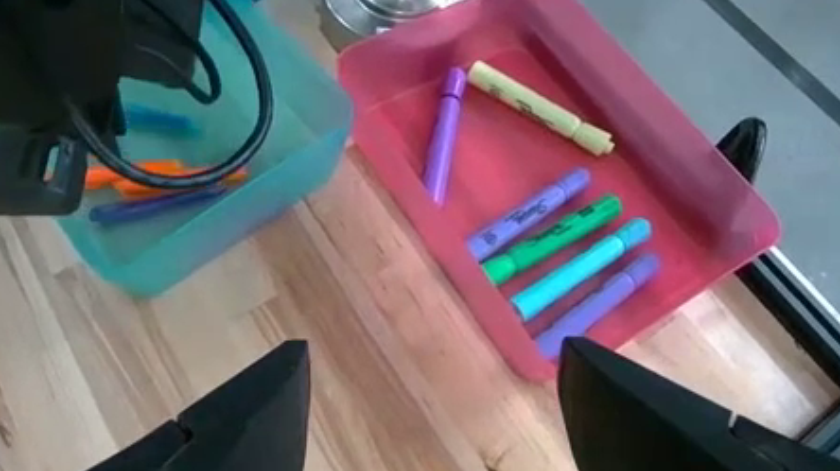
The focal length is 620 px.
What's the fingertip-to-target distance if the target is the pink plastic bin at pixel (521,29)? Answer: Roughly 43.4cm.
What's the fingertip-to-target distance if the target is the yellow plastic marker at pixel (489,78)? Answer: Roughly 39.2cm.
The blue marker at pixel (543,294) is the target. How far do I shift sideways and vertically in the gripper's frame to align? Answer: Right: 9.2cm, down: 10.5cm.
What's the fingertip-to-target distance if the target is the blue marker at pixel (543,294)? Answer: Roughly 30.0cm.
